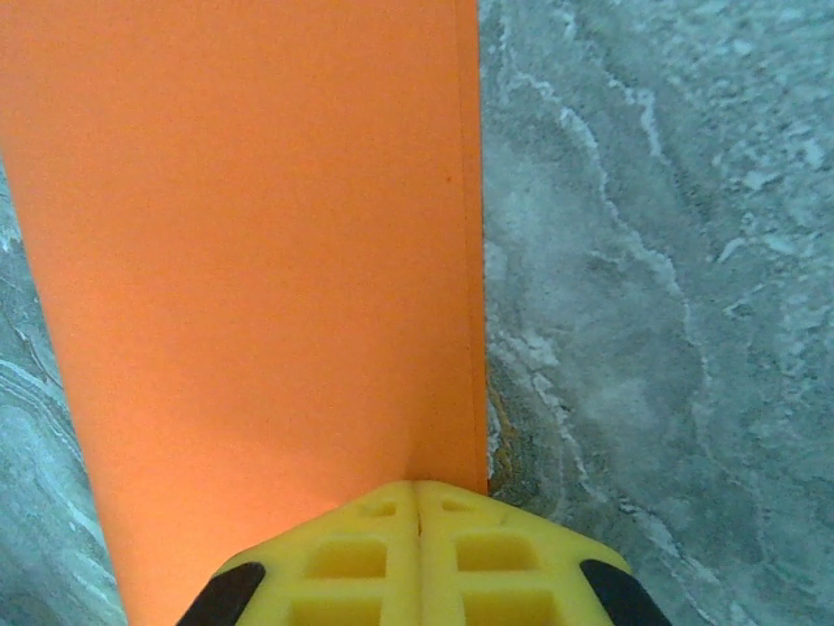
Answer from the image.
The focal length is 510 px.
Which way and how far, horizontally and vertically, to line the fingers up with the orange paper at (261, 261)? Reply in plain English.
You point straight at the orange paper at (261, 261) after moving 1.1 in to the left and 1.7 in up.

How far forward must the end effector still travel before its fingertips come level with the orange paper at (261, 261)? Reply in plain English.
Only counting the approach direction, the orange paper at (261, 261) is forward of the fingertip plane by 0.6 in.

